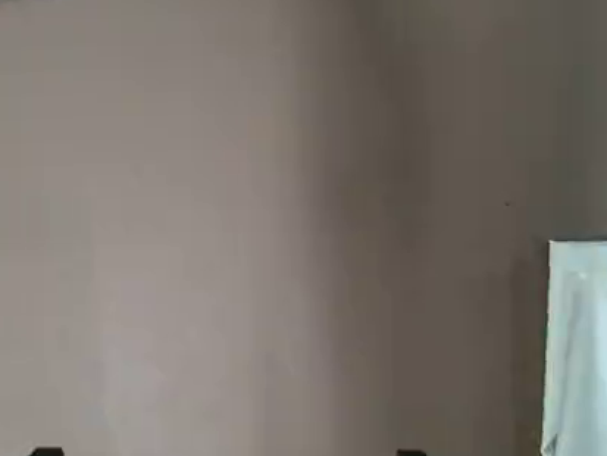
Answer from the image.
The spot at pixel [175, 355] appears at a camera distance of 22.6 inches.
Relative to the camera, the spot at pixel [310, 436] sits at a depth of 23.1 inches.
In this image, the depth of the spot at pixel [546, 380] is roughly 23.7 inches.
